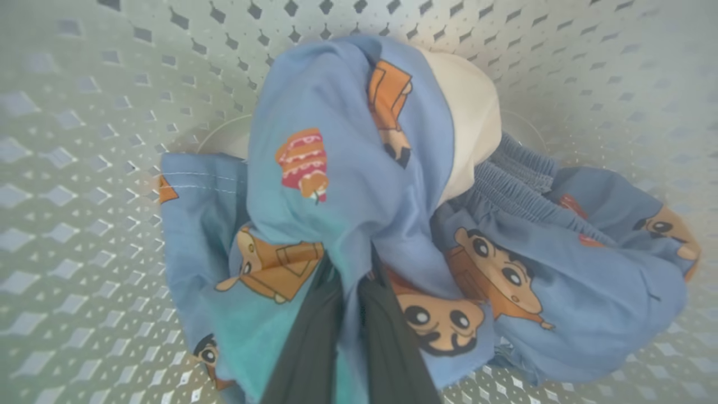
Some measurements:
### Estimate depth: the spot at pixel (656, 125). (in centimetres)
About 11.9 centimetres from the camera.

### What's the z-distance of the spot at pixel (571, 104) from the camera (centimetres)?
Roughly 13.7 centimetres from the viewpoint.

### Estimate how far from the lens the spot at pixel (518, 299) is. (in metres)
0.109 metres.

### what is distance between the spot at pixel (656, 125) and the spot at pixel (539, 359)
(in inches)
They're about 4.6 inches apart.

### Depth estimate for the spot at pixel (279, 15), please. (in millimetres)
Around 81 millimetres.

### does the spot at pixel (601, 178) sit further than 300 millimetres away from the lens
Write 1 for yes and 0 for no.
0

